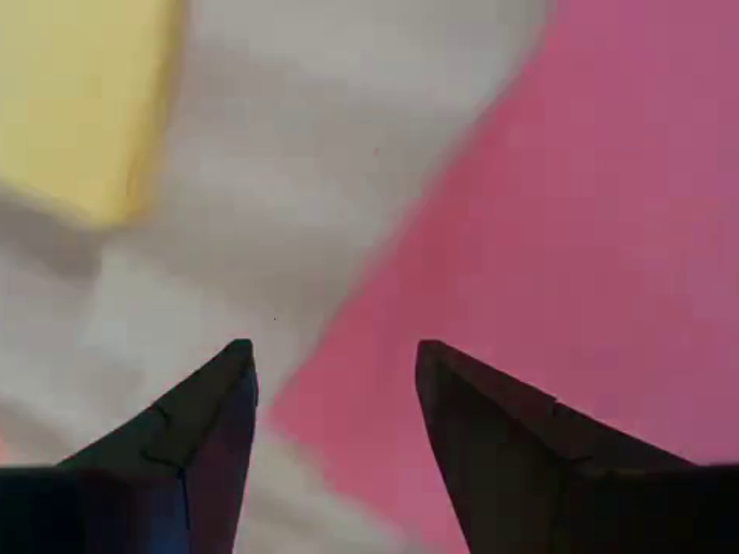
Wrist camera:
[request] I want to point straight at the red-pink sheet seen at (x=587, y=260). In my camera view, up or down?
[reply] Go up.
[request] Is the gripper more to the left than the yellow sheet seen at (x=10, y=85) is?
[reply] No
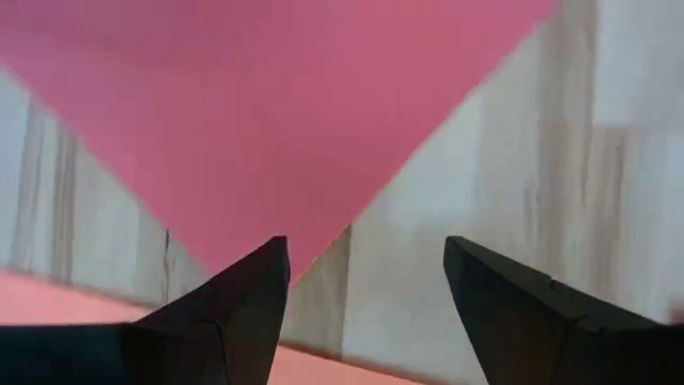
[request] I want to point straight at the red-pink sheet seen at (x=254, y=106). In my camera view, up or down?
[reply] Go up.
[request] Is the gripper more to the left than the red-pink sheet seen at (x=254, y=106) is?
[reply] No
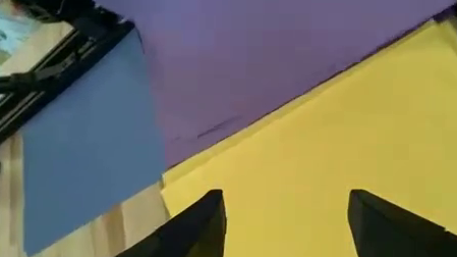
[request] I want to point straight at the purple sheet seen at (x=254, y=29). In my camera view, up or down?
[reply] Go up.
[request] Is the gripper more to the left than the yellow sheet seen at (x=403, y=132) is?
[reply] Yes
